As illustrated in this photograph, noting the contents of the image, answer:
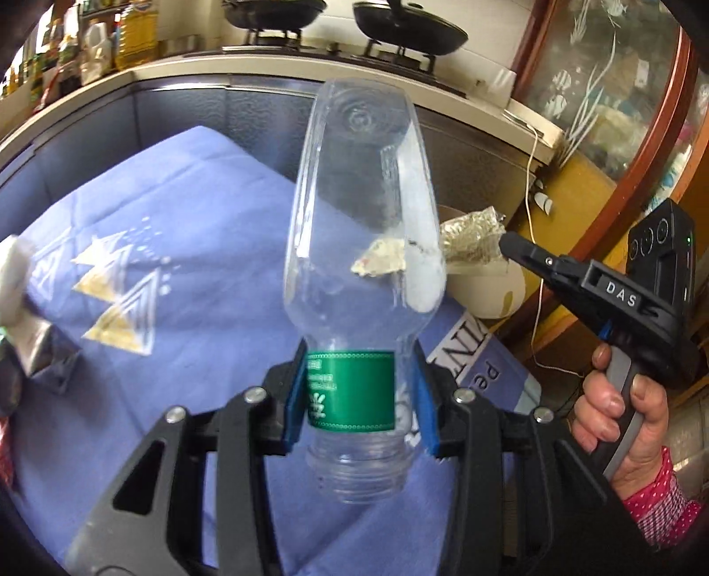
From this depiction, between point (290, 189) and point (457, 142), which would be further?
point (457, 142)

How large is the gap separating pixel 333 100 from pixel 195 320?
0.559 feet

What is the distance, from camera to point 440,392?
78 millimetres

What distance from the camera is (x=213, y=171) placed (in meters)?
0.264

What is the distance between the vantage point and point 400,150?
10.8 cm

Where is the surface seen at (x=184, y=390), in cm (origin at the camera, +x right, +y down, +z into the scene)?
(-11.7, 7.3, 14.6)

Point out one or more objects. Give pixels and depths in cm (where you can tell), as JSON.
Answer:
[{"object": "clear empty bottle", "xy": [364, 213]}, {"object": "blue cloth", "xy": [186, 248], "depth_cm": 19.4}]

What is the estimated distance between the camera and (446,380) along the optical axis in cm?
8.7

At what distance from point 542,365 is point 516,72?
3.071ft

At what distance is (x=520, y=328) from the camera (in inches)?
18.23

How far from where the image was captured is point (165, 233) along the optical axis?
201 mm

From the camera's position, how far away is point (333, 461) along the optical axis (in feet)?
0.252

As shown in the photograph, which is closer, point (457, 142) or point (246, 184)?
point (246, 184)

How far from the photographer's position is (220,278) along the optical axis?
0.628 ft

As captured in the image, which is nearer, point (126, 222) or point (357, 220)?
point (357, 220)

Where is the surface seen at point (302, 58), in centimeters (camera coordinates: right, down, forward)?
(-11.2, -45.0, 40.8)

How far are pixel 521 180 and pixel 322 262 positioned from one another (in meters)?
0.603

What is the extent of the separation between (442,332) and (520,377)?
0.326ft
